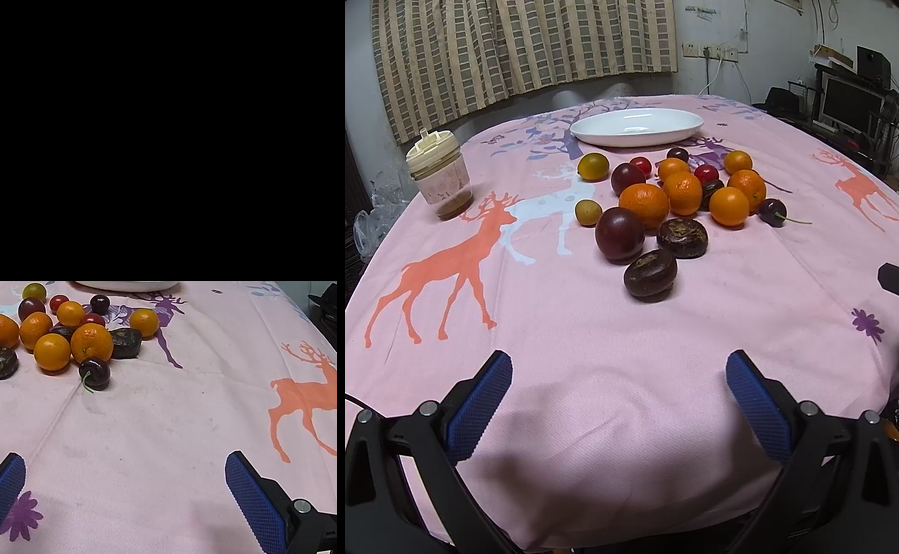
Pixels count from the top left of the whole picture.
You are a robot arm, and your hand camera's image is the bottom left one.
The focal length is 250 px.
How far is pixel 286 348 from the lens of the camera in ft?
1.150

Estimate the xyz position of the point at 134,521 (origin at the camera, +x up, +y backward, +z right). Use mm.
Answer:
(-64, -141, -18)

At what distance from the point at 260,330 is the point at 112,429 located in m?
0.314

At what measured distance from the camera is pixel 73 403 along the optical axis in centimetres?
20.0

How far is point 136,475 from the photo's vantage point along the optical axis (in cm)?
16.6

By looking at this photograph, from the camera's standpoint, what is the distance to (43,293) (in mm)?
312

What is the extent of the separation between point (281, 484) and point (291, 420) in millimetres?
83

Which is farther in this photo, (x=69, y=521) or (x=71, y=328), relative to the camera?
(x=71, y=328)

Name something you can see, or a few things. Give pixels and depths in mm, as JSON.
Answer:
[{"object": "stemmed cherry", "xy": [93, 373], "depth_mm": 210}]

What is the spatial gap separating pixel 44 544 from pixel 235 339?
33.6cm

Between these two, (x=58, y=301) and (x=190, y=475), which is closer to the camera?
(x=190, y=475)

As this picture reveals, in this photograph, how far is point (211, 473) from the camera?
0.180 metres

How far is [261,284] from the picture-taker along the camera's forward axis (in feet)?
1.937

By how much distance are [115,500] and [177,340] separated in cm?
22.4

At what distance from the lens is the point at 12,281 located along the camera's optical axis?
1.222 feet

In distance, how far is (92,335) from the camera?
0.714 ft

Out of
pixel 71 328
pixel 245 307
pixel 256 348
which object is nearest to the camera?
pixel 71 328

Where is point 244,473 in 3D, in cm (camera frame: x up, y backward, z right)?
(-2.4, -10.0, 3.2)
